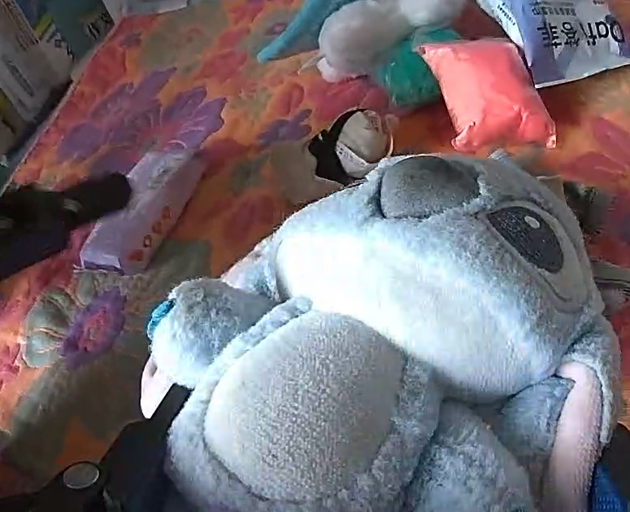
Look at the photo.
> How far is the teal cloth @ (x=332, y=6) from the grey-blue plush @ (x=388, y=339)?
20.6 centimetres
> From this vantage point, how far off is the coral pouch @ (x=486, y=95)?
19.4 centimetres
> When you look at this picture and think about how far things are from the camera, which would you say is nearer, the grey-blue plush @ (x=388, y=339) or the green bag @ (x=409, y=75)?
The grey-blue plush
> Order the purple pack @ (x=145, y=217) and point (x=306, y=79) by distance to the camera: which is closest?
The purple pack @ (x=145, y=217)
> How far into the scene is the white plush @ (x=388, y=30), counting from the camera?
23.7 centimetres
> Say whether point (x=57, y=433) sits closer to the lens than the teal cloth @ (x=332, y=6) does. Yes or no?
Yes
> please estimate depth for point (x=145, y=289)
24.0 centimetres
> Could you estimate how far point (x=161, y=473) is from the camera?
8.2 centimetres
